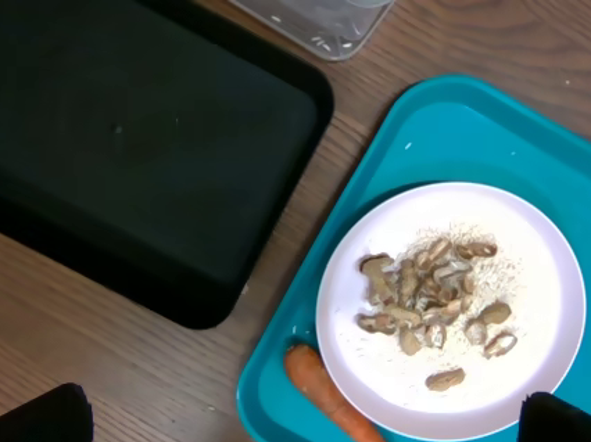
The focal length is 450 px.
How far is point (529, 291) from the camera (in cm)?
31.9
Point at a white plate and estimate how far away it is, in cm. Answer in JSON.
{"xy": [441, 205], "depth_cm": 31.1}
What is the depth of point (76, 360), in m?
0.345
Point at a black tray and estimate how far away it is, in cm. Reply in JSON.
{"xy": [106, 124], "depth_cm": 31.7}
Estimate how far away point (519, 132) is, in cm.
30.8
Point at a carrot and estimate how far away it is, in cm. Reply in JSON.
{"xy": [307, 372], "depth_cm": 31.1}
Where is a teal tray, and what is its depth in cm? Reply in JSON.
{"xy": [461, 133], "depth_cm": 31.2}
